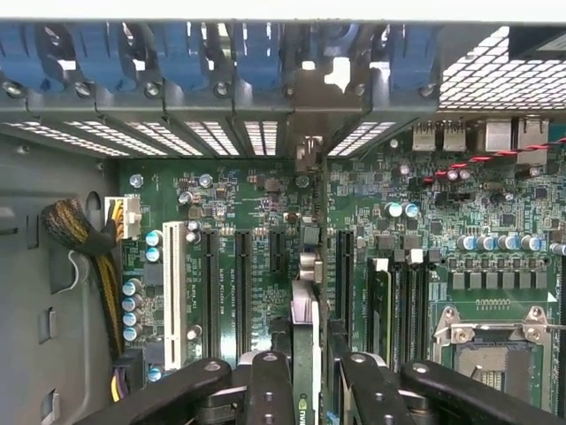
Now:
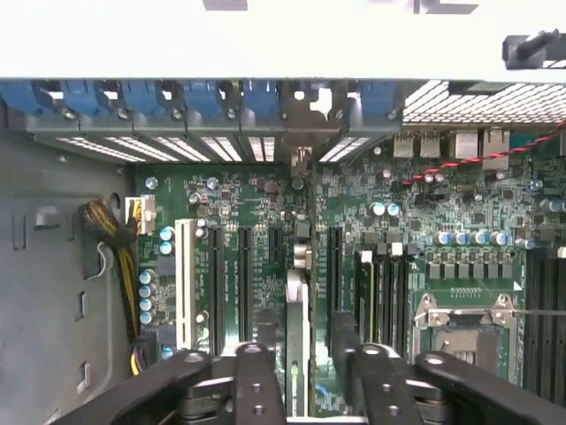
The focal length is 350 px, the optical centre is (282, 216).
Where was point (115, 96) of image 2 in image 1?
[72, 67]
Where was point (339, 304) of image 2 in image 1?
[349, 317]
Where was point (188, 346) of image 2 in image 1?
[178, 366]
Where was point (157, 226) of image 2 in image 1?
[144, 229]
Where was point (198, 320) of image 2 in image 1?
[189, 336]
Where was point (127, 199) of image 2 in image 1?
[107, 199]
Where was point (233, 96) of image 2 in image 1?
[225, 66]
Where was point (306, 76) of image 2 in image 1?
[323, 19]
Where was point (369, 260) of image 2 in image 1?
[384, 269]
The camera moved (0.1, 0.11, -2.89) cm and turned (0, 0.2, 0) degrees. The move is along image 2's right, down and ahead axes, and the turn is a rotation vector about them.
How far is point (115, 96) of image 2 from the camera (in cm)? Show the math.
In image 1: (72, 67)
Lens distortion: small
With the camera's turn undone = (72, 67) rotated by (0, -0.2, 0) degrees = (70, 67)
Shift in x = 70 - 115 = -45 px
Pixels from centre = 70 - 282 = -212 px
Depth = (focal length * move right - pixels from centre * move ahead) / shift = (350 * 0.1 - (-212) * (-2.89)) / (-45) = (35 - 612.68) / (-45) = -577.68 / (-45) = 12.8 cm
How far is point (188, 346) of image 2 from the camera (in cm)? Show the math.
In image 1: (178, 366)
Lens distortion: small
With the camera's turn undone = (178, 366) rotated by (0, -0.2, 0) degrees = (177, 366)
Shift in y = 366 - 346 = 20 px
Pixels from centre = 366 - 216 = 150 px
Depth = (focal length * move down - pixels from centre * move ahead) / shift = (350 * 0.11 - 150 * (-2.89)) / 20 = (38.5 - (-433.5)) / 20 = 472 / 20 = 23.6 cm
